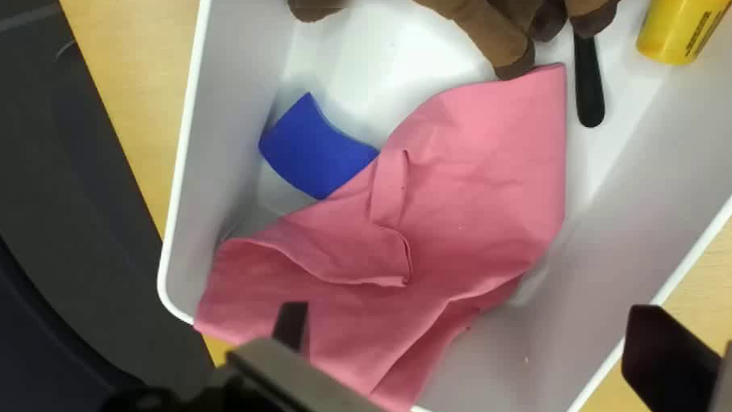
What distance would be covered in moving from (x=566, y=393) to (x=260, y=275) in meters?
0.24

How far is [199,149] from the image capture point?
374mm

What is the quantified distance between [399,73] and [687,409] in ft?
1.20

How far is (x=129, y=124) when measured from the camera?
1.758 feet

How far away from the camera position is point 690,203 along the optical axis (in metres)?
0.32

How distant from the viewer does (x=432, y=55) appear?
0.45 meters

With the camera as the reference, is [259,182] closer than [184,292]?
No

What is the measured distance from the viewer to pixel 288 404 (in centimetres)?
9.8

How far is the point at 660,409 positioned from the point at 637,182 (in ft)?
0.97

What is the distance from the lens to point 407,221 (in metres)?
0.49

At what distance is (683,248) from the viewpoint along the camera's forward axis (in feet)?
1.03

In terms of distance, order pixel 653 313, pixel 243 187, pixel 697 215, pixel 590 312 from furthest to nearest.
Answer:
pixel 243 187
pixel 590 312
pixel 697 215
pixel 653 313

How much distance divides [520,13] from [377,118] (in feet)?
0.45

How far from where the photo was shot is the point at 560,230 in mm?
493

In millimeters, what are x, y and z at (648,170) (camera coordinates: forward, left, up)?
(401, -189, 24)

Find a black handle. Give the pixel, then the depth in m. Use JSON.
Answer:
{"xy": [589, 83], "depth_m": 0.420}

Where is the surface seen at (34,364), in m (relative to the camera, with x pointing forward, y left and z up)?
(0.747, 0.427, -0.205)

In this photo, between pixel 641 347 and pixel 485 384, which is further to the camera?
pixel 485 384
